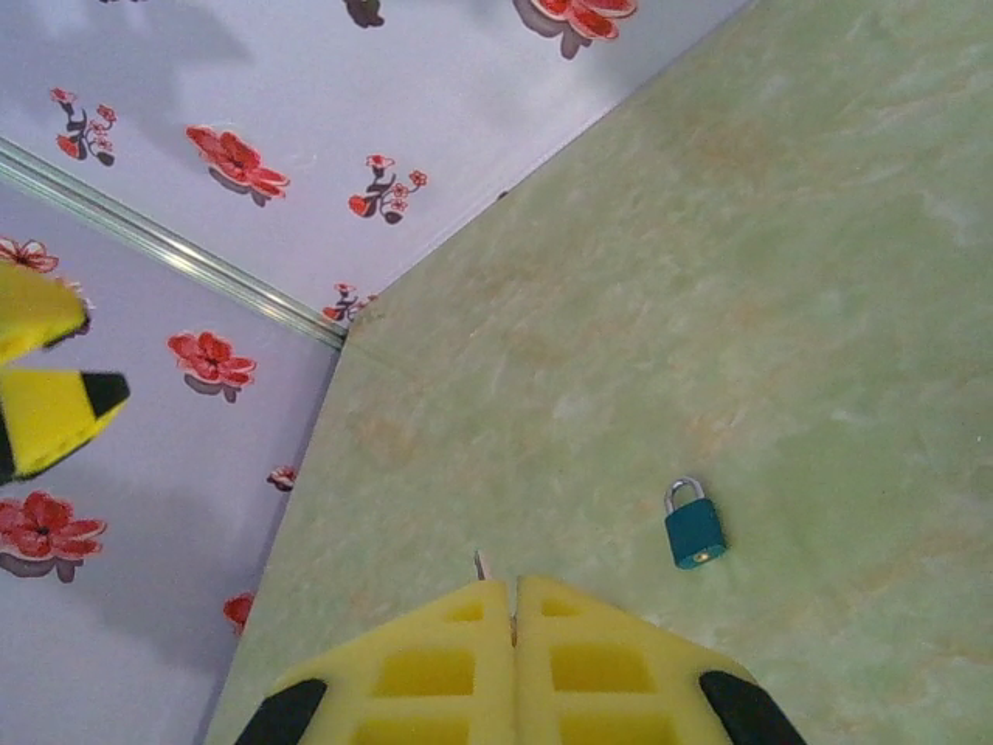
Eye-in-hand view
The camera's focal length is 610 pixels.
Wiping the photo from its right edge toward its left edge, which gets reached sooner, the padlock or the red flower seen at [205, 353]?
The padlock
Seen from the camera, is the motion left or right when the hand shifts sideways from where the red flower seen at [205, 353] is to where the padlock is?
Right
If a background remover erased everything farther away than the nearer of the padlock and the red flower seen at [205, 353], would the padlock survive?
Yes
Which one is the better candidate to be covered up by placing the other over it, the padlock or the red flower seen at [205, 353]?
The padlock
If the arm drove the camera straight at either of the padlock or the red flower seen at [205, 353] at the same speed, which would leave less time to stop before impact?
The padlock
If a gripper can open just wide enough to grasp the red flower seen at [205, 353], can it open wide enough to grasp the padlock?
Yes
